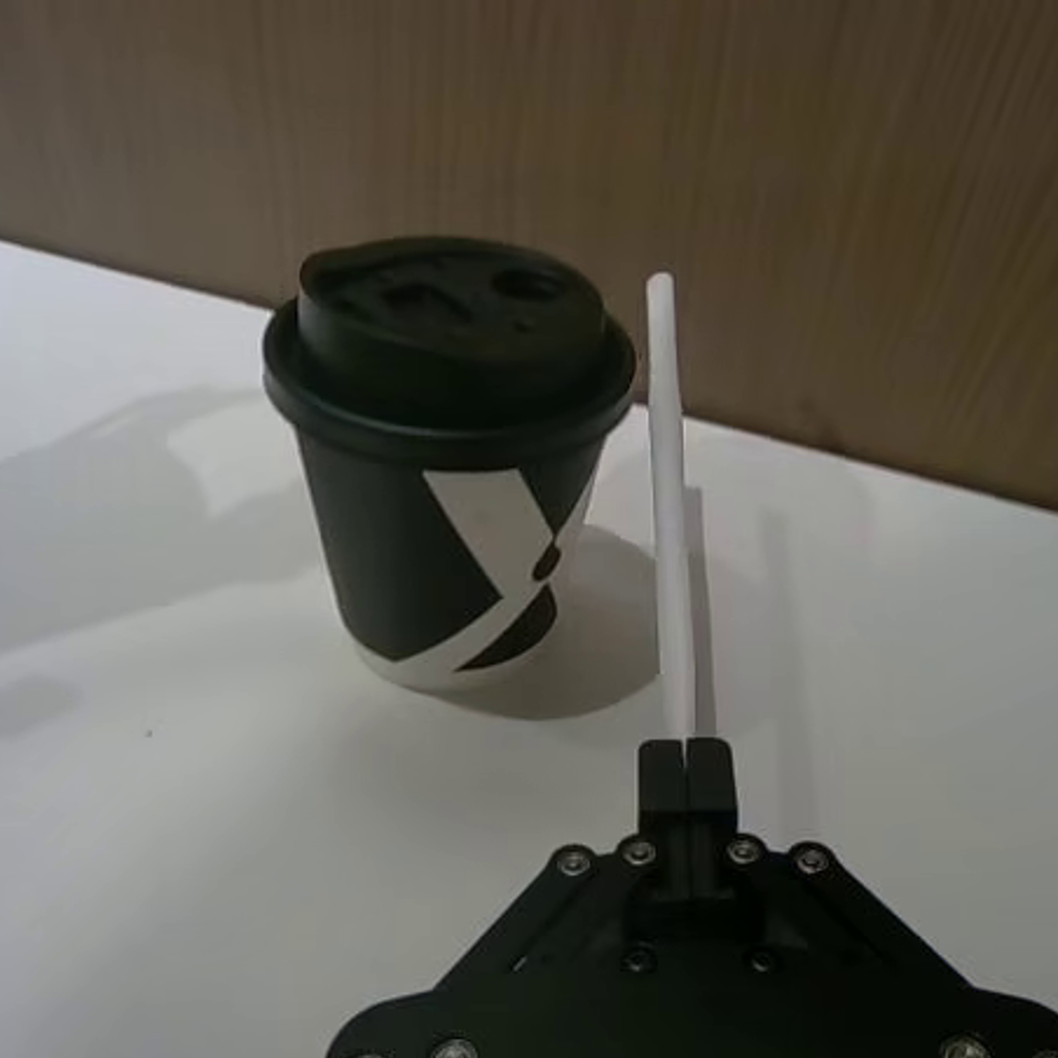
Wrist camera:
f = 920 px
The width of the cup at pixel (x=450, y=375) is 3 inches.
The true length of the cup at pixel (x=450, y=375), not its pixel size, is 4 inches.
